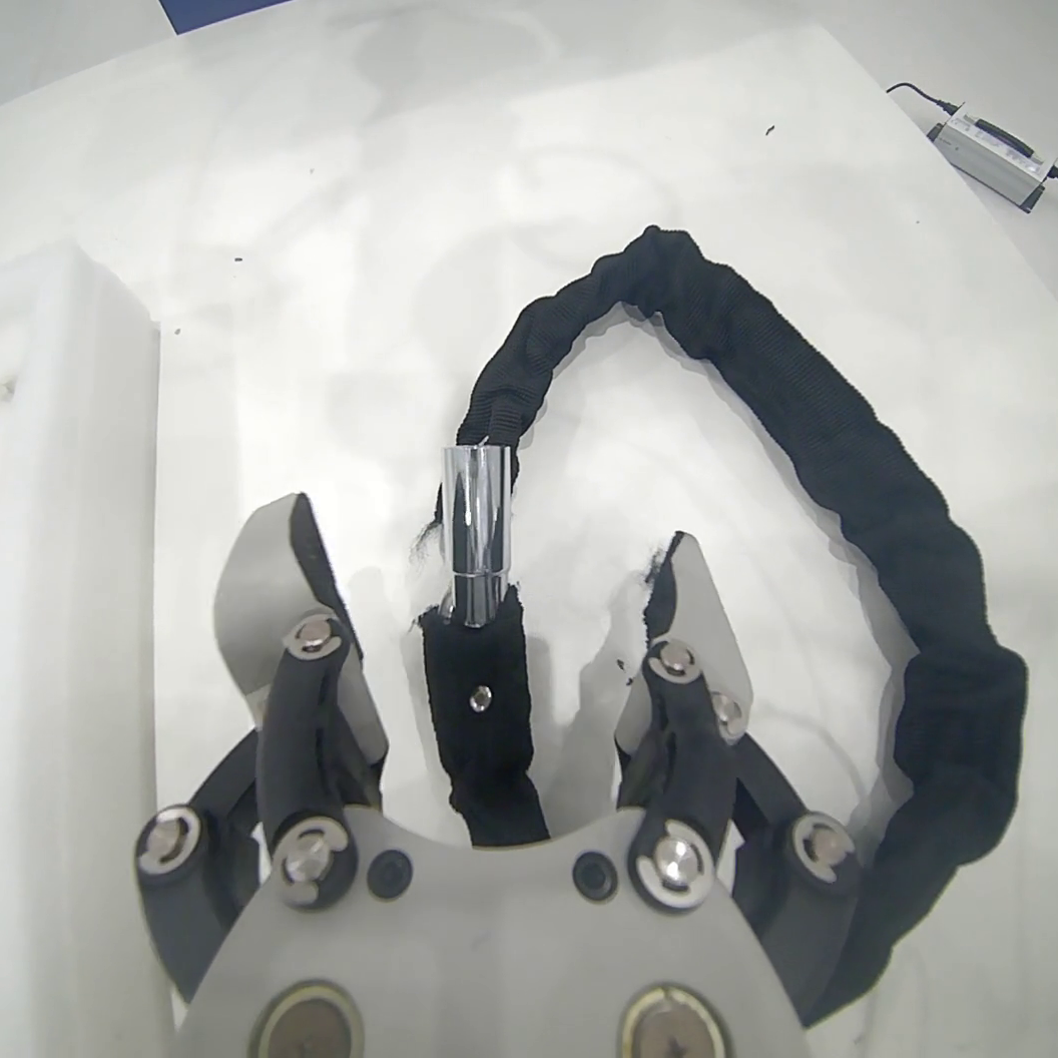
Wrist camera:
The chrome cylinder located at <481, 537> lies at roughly 131 mm from the camera.
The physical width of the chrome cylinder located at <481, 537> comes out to 19 mm.
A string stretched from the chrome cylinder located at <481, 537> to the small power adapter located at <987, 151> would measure 1597 mm.
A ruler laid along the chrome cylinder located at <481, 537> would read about 50 mm.
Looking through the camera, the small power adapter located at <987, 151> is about 927 mm away.
